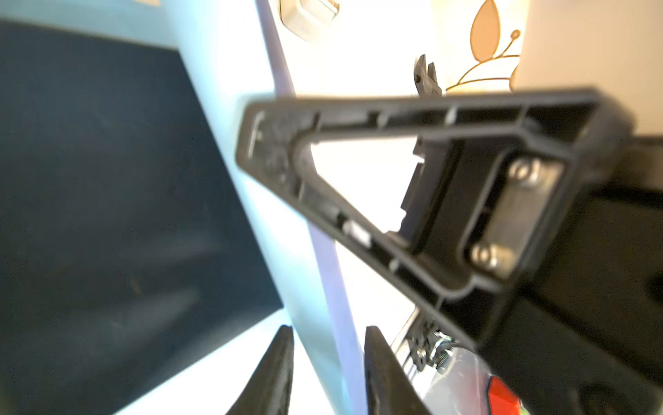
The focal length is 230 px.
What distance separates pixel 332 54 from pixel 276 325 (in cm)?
28.6

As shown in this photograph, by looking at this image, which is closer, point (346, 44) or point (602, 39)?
point (602, 39)

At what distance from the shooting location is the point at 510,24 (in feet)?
1.540

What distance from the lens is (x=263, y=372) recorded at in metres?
0.068

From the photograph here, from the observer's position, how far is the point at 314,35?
24.7 cm

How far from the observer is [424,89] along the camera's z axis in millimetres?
419

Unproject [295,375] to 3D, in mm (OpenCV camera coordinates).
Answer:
(-34, 152, 221)

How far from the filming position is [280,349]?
0.251ft

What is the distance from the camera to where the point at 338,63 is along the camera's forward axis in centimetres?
28.5

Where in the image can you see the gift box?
(107, 197)

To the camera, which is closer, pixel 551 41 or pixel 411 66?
pixel 551 41

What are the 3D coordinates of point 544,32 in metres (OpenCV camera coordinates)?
(0.083, -0.063, 0.089)

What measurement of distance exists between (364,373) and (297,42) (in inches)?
10.88

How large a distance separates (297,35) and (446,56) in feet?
1.546

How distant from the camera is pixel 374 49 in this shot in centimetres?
34.0

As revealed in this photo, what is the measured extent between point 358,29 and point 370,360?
36.6cm

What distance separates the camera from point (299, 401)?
0.730 feet

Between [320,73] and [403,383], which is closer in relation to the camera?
[403,383]
